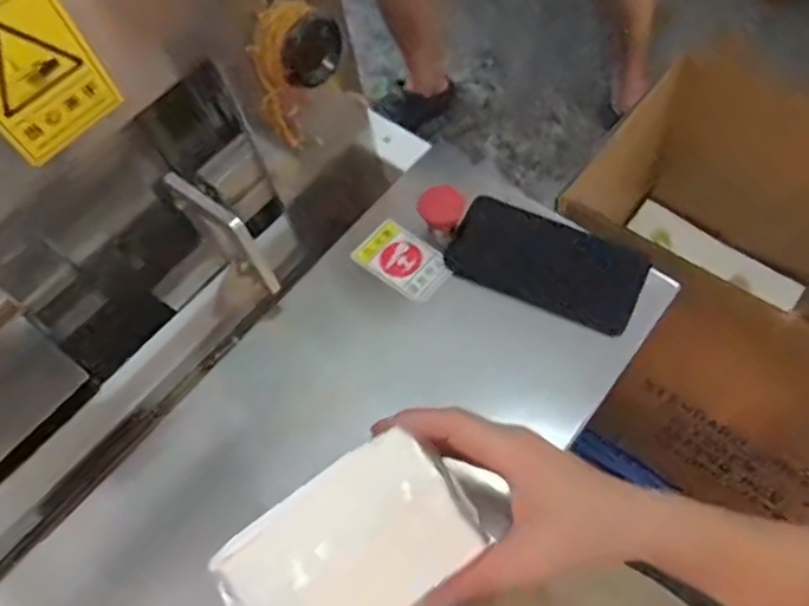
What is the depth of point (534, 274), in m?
0.563
